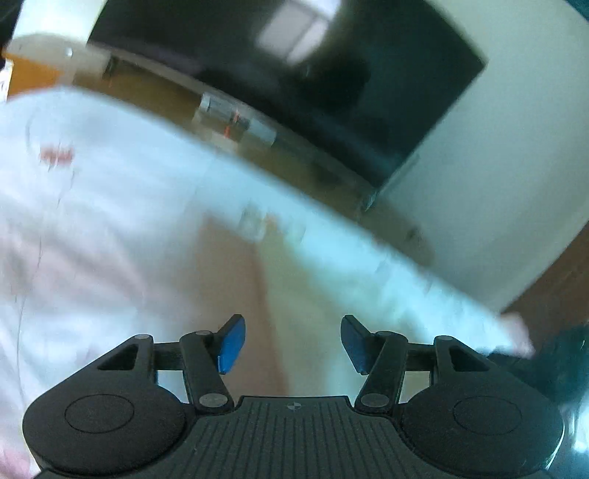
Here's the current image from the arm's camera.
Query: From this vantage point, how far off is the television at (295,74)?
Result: Roughly 644 millimeters.
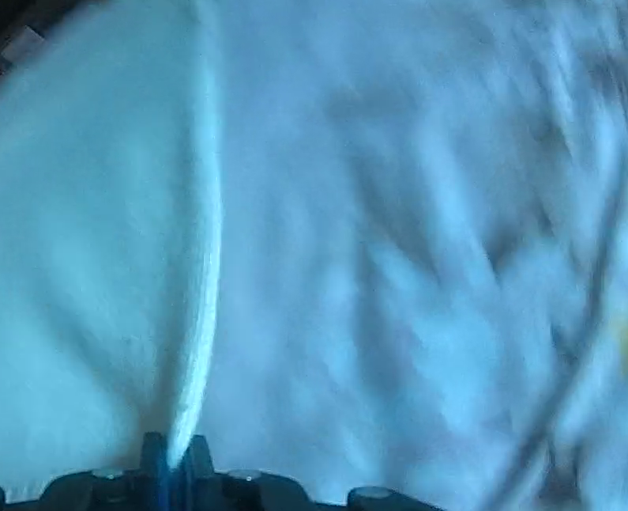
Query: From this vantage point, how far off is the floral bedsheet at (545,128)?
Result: Roughly 158 millimeters.
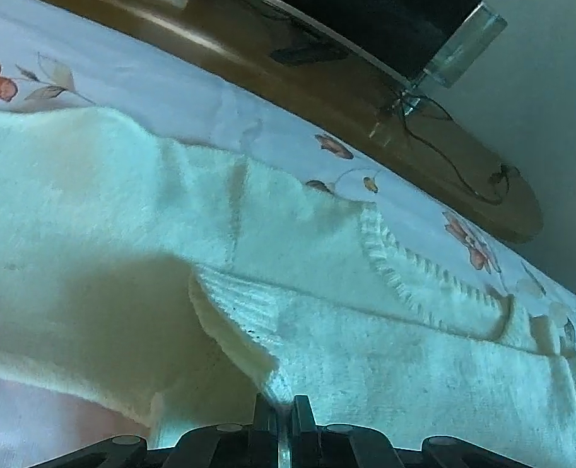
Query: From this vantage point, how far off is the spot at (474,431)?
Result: Roughly 220 millimeters.
